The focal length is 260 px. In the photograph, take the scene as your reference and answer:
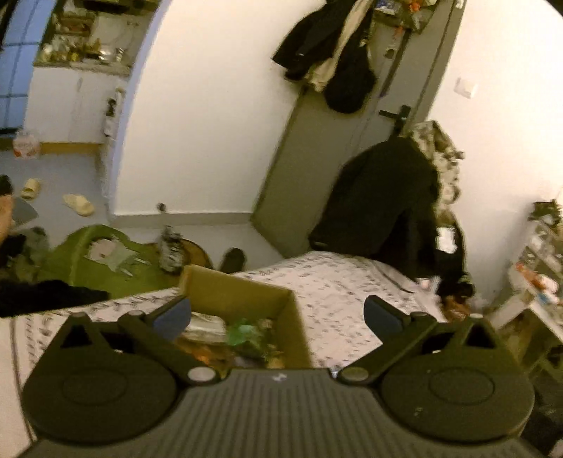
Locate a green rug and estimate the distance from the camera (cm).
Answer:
[88,253], 90.9 cm

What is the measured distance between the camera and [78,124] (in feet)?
5.098

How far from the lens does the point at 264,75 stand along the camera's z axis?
1205 millimetres

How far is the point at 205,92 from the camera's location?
1078 millimetres

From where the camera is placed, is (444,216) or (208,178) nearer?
(444,216)

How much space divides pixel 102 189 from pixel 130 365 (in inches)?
63.18

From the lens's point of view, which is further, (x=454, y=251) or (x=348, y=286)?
(x=454, y=251)

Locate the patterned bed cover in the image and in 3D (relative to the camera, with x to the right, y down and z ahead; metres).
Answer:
(338,282), at (0.135, 0.106, 0.572)

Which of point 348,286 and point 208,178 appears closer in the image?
point 348,286

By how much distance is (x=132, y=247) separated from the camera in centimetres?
107.1

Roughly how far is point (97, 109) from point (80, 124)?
7.69 inches

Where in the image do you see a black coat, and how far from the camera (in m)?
[380,197], 0.621 m

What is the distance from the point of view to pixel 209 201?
1.477 metres

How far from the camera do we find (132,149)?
40.04 inches

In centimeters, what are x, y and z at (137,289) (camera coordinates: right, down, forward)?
(-54.6, 21.0, 89.6)

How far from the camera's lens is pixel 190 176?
130.2 centimetres

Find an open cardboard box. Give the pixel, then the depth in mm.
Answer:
(239, 292), 348 mm

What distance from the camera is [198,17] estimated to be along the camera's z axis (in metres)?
0.810

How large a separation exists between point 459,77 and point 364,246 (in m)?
0.923

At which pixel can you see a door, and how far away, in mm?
(317, 169), 1382 mm

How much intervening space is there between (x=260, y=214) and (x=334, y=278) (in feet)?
3.878

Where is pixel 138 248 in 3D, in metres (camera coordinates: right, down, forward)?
(-0.645, 0.062, 1.087)
